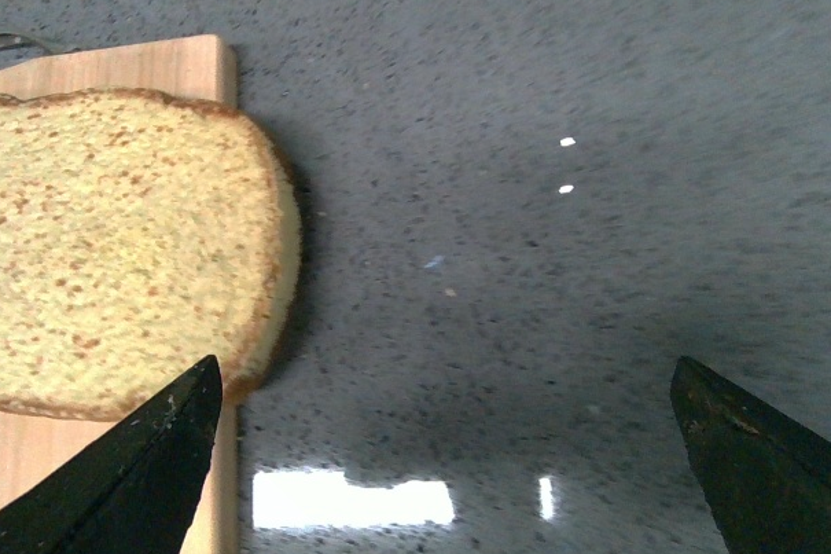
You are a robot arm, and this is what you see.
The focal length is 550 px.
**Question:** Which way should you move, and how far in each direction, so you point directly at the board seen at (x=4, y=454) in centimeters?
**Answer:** Left by 13.9 cm; down by 8.2 cm

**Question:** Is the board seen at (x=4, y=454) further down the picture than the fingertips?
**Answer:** Yes

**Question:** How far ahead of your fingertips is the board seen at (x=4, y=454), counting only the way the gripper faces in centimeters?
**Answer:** Roughly 4.8 cm

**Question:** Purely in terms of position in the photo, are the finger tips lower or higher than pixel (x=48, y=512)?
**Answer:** Higher

